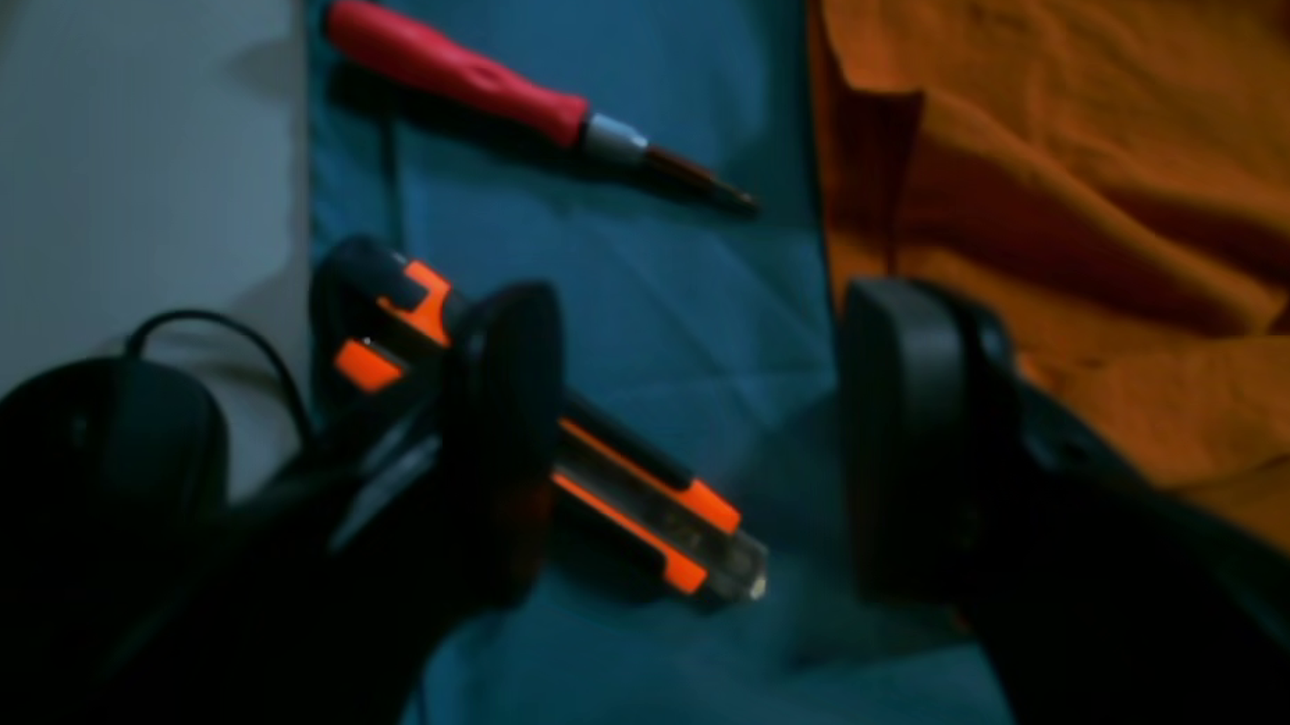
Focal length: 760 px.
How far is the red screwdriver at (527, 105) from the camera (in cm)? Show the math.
Physical span ~ 14.2 cm
Endpoints: (326, 16), (757, 207)
Span in pixels = sqrt((757 - 326)**2 + (207 - 16)**2) = 471 px
Distance from the camera = focal length * physical span / span in pixels = 760 * 14.2 / 471 = 22.9 cm
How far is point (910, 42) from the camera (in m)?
0.259
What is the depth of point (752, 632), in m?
0.236
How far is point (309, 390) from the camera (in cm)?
23.1
